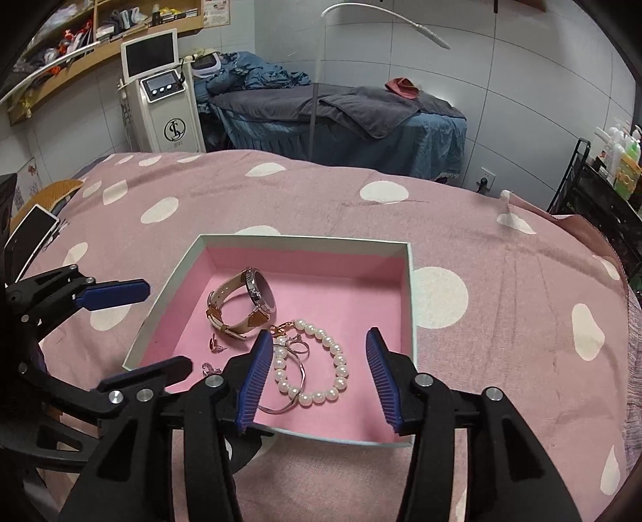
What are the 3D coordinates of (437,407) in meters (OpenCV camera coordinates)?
(0.036, 0.043, 0.062)

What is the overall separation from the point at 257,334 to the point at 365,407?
10.6cm

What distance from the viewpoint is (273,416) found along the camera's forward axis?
15.0 cm

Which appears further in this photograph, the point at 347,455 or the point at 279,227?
the point at 279,227

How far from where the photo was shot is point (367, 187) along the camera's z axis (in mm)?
341

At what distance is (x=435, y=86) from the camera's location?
0.90 m

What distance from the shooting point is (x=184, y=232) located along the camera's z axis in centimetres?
28.8

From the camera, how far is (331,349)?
0.18m

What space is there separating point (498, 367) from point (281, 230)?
0.868ft

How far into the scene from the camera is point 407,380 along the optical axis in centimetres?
8.0

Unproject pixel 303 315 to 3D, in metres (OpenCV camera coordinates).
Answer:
(-0.015, 0.038, 0.208)

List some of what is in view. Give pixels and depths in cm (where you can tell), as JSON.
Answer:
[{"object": "white machine", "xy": [169, 103], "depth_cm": 90.3}, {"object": "pearl bracelet", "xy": [321, 369]}, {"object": "small ring", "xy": [298, 346]}]

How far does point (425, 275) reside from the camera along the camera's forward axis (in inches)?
8.73

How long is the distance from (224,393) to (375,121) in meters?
0.76

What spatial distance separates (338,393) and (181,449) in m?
0.13

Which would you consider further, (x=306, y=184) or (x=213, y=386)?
(x=306, y=184)

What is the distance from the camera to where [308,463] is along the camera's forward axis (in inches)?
4.93

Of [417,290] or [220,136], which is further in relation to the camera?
[220,136]
